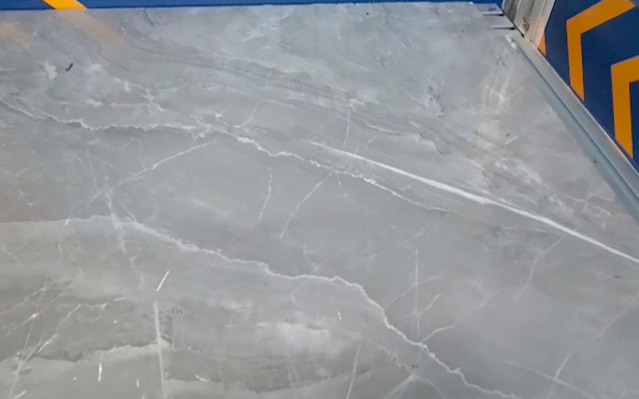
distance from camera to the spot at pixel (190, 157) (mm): 298
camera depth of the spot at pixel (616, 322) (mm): 215
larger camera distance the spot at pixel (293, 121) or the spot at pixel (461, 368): spot at pixel (293, 121)
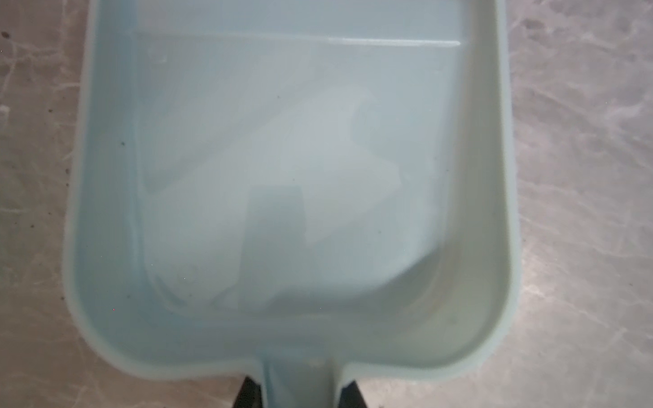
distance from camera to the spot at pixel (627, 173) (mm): 119
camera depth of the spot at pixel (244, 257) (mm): 101
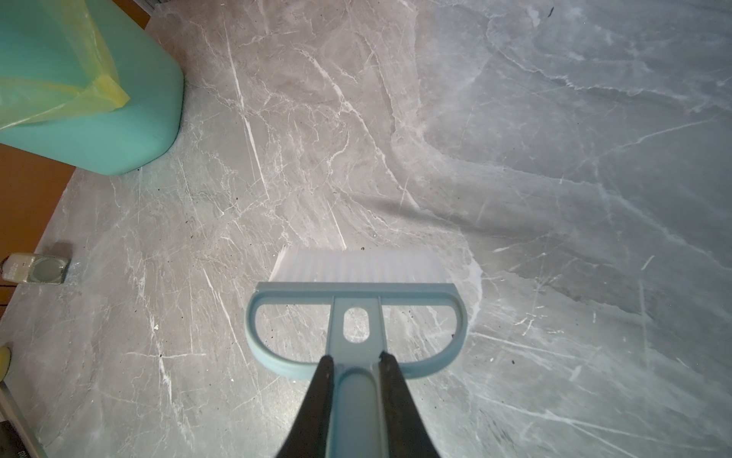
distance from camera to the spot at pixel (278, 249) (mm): 279
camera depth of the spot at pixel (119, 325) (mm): 343
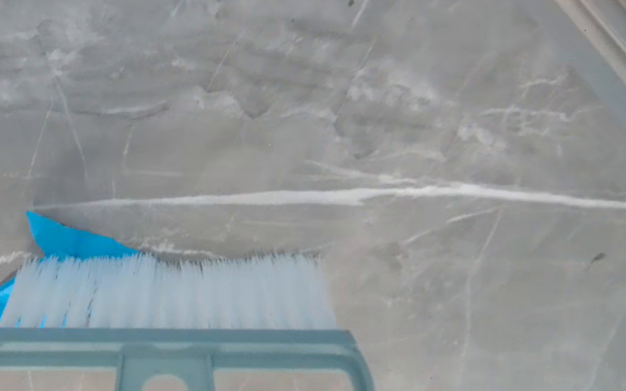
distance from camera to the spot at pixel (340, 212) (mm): 186
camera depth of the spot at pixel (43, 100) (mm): 169
